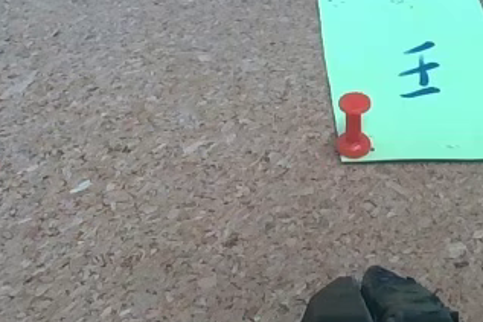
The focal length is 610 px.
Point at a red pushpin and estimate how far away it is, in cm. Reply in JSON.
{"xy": [354, 145], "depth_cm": 13.5}
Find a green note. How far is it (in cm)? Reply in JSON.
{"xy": [422, 51], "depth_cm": 16.9}
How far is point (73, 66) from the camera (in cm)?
15.5
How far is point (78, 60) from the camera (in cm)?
15.8
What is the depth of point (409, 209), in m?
0.127
